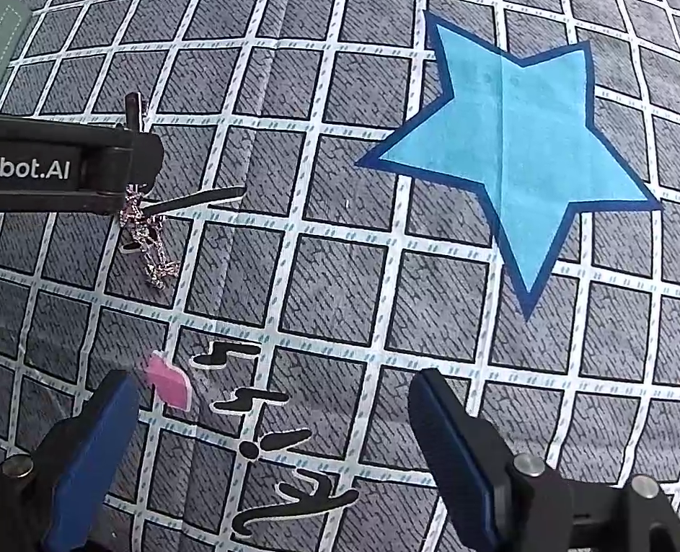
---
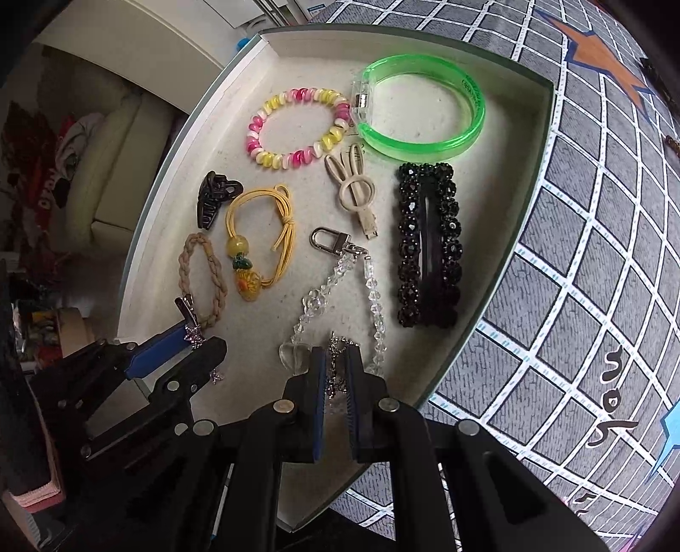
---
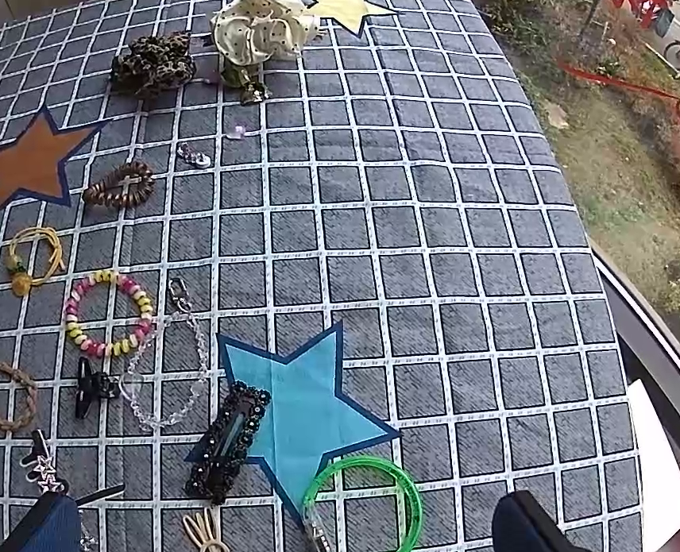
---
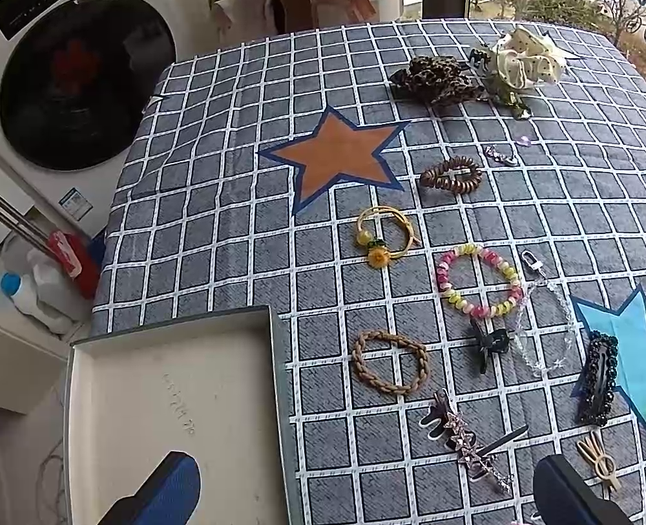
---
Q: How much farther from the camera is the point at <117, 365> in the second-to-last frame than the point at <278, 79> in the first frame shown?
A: 0.131 m
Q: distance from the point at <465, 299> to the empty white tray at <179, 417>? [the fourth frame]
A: around 0.257 m
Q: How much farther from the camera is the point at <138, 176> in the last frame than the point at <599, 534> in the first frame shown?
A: 0.398 m
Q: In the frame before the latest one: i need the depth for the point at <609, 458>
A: around 0.308 m
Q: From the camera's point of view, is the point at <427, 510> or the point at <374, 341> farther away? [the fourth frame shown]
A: the point at <374, 341>
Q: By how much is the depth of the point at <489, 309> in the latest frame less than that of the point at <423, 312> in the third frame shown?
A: 0.053 m
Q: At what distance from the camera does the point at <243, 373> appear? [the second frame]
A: around 0.151 m
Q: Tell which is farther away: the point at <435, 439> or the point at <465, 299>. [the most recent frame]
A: the point at <465, 299>
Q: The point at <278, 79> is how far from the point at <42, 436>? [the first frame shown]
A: around 0.197 m
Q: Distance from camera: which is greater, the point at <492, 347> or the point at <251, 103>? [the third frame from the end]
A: the point at <251, 103>
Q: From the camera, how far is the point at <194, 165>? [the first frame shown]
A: around 0.177 m
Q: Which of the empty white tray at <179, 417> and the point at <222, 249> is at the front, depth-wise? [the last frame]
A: the empty white tray at <179, 417>
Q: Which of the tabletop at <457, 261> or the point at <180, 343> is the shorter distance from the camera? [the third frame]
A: the point at <180, 343>
